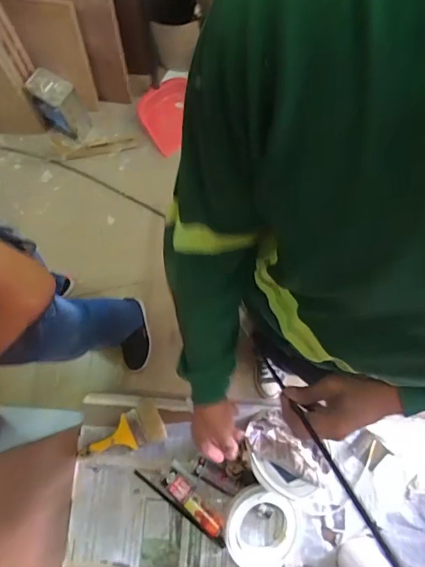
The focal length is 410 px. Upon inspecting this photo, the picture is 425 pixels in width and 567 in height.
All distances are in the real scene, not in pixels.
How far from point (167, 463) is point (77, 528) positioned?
10.51 inches

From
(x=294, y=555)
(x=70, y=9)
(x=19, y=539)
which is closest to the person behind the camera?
(x=19, y=539)

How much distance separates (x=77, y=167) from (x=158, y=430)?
1.05 m

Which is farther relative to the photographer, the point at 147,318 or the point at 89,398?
the point at 147,318

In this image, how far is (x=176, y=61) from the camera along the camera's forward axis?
1.59 metres

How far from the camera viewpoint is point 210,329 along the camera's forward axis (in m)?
0.58

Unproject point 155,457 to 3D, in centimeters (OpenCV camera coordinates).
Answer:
(-14.6, 44.1, 104.3)

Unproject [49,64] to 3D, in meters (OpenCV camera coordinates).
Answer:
(-0.746, -1.005, 1.882)

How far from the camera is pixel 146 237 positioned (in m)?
1.57

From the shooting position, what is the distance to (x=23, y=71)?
137.8 cm

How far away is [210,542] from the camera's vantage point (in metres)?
1.00

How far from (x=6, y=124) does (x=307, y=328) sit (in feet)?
5.55

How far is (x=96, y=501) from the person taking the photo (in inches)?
40.34

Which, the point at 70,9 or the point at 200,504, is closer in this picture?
the point at 200,504

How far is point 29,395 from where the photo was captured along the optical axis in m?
1.39

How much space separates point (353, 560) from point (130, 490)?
541mm

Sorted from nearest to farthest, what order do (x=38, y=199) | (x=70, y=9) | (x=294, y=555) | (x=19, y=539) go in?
1. (x=19, y=539)
2. (x=294, y=555)
3. (x=70, y=9)
4. (x=38, y=199)

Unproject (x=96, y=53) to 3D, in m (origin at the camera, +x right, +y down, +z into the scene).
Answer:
(-0.407, -0.807, 1.439)

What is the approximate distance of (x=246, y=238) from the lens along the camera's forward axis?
43.0 cm

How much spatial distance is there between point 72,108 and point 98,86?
18.7cm

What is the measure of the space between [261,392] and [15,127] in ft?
4.66

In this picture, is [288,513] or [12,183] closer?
[288,513]

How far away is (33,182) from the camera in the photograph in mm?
1587
